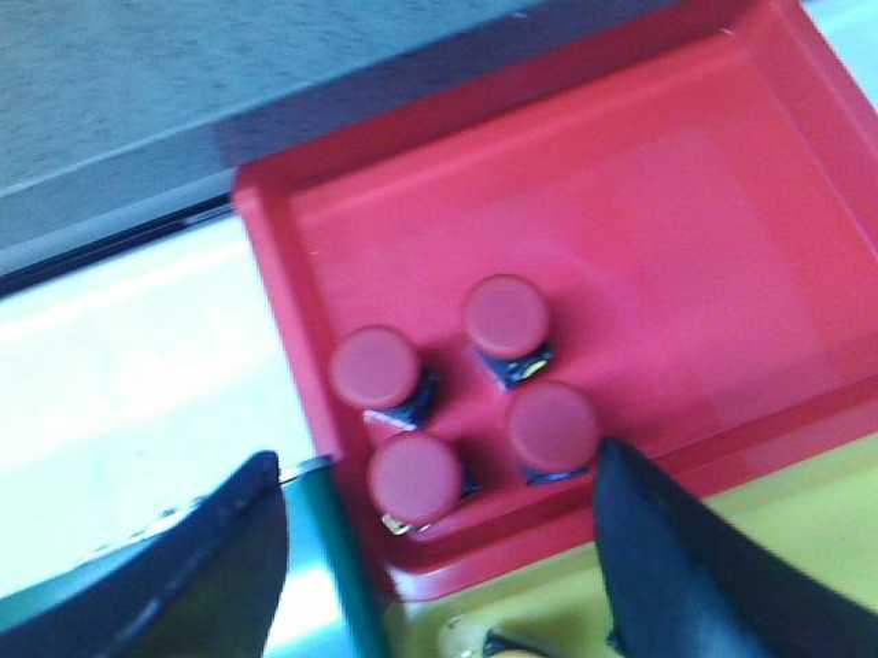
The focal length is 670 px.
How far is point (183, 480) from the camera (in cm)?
35.8
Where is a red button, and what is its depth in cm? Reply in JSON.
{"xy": [376, 363], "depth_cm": 28.5}
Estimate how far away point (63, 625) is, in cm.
6.6
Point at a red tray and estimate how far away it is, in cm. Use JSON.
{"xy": [683, 198], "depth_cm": 37.3}
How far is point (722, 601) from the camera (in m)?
0.069
